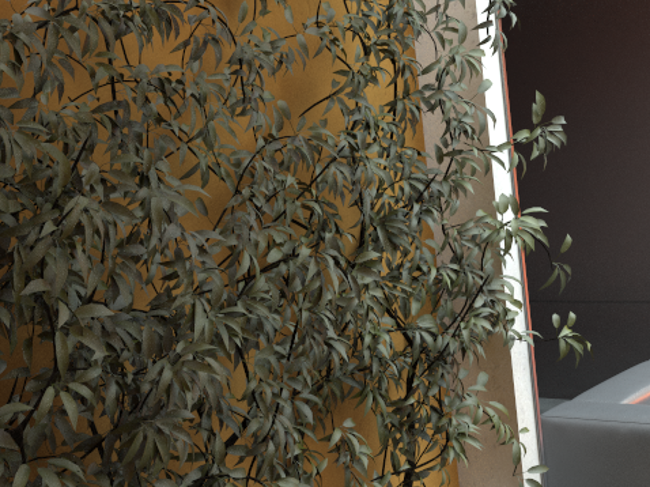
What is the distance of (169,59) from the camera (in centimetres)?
313

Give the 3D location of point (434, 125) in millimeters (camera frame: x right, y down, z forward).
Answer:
(368, -397, 4054)

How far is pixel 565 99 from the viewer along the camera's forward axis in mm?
7219

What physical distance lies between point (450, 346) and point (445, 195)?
451mm

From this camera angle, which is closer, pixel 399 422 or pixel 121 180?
pixel 121 180

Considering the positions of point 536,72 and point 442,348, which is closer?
point 442,348

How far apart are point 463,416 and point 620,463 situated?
107 centimetres

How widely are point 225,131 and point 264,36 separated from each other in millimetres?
290

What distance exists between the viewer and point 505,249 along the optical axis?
12.0ft

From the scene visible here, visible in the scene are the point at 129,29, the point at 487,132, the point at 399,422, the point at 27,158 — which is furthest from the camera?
the point at 487,132

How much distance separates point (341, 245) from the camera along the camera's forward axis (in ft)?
11.1

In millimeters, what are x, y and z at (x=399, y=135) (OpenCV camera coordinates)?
(221, -323, 3596)

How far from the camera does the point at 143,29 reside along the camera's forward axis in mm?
2720

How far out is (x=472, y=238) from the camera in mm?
3767

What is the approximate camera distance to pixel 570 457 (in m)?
4.43

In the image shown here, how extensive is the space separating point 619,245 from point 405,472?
13.1ft

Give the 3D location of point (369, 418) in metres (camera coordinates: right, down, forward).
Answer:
(0.14, 0.54, 3.79)

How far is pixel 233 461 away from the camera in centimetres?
329

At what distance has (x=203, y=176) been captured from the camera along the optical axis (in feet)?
9.96

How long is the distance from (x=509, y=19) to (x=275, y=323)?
484 centimetres

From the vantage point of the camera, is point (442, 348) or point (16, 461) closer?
point (16, 461)

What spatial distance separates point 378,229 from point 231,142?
1.59 ft

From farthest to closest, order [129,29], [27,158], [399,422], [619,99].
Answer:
[619,99] → [399,422] → [129,29] → [27,158]
